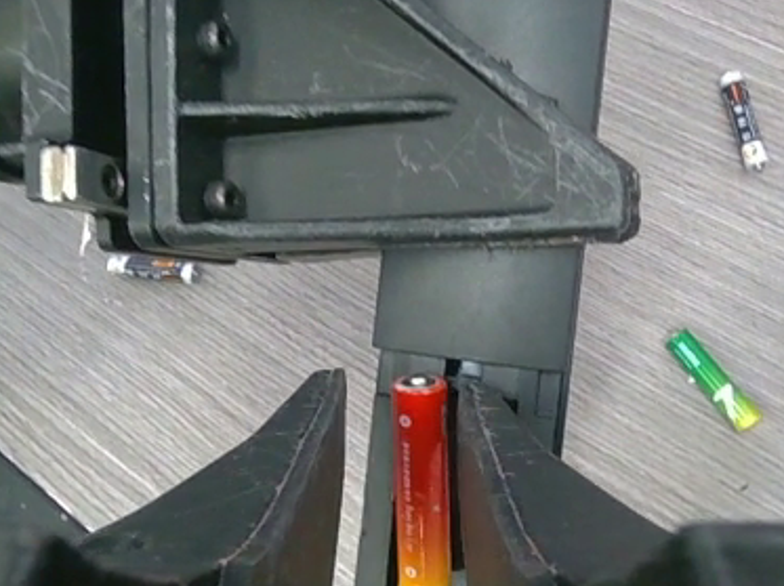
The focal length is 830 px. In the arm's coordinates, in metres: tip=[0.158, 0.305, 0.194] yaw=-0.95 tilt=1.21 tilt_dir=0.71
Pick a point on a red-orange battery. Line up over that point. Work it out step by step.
Red-orange battery: pixel (421, 393)
Where the gripper would land: (398, 399)
Error right in the image ≈ 0.004 m
Error up in the image ≈ 0.001 m
Image right, in the arm's axes = (cos(yaw), sin(yaw)) = (cos(-0.95), sin(-0.95)) = (0.582, -0.813)
Image up, in the arm's axes = (-sin(yaw), cos(yaw)) = (0.813, 0.582)
Move = error right × image right + error up × image up = 0.004 × (0.582, -0.813) + 0.001 × (0.813, 0.582) = (0.003, -0.003) m
New position = tip + move = (0.158, 0.305) + (0.003, -0.003) = (0.161, 0.302) m
Length of the move = √(0.003² + (-0.003)²) = 0.004 m
Lined up to begin with (within 0.02 m)? 0.004 < 0.02, so yes
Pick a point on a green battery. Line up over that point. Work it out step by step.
Green battery: pixel (711, 379)
Where the gripper would land: (398, 399)
Error right in the image ≈ 0.077 m
Error up in the image ≈ 0.039 m
Image right, in the arm's axes = (cos(yaw), sin(yaw)) = (cos(-0.95), sin(-0.95)) = (0.582, -0.813)
Image up, in the arm's axes = (-sin(yaw), cos(yaw)) = (0.813, 0.582)
Move = error right × image right + error up × image up = 0.077 × (0.582, -0.813) + 0.039 × (0.813, 0.582) = (0.077, -0.040) m
New position = tip + move = (0.158, 0.305) + (0.077, -0.040) = (0.235, 0.265) m
Length of the move = √(0.077² + (-0.040)²) = 0.087 m
Lined up to begin with (within 0.02 m)? 0.087 ≥ 0.02, so no
